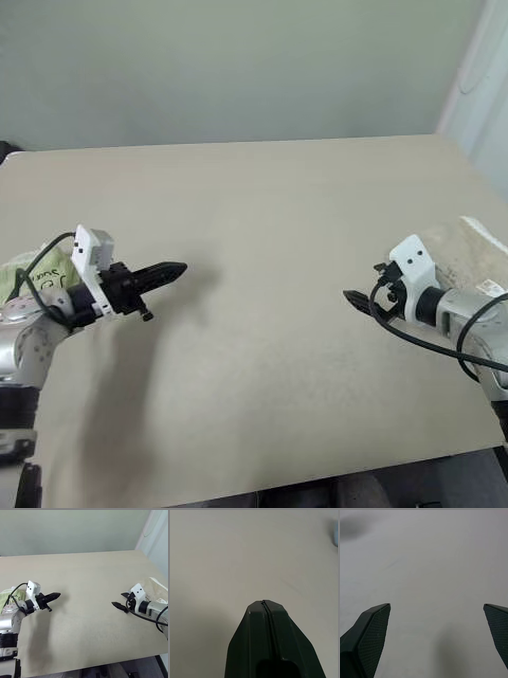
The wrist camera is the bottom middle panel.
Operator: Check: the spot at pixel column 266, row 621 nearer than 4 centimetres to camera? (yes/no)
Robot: No.
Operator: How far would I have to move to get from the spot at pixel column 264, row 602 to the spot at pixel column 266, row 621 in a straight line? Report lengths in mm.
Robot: 17 millimetres.
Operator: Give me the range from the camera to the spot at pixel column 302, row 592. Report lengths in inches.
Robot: 9.1 inches.
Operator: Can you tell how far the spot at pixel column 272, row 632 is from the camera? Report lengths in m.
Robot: 0.067 metres.
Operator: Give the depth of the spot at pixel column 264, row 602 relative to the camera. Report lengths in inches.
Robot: 3.4 inches.
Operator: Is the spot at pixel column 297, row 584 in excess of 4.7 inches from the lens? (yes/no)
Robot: Yes.
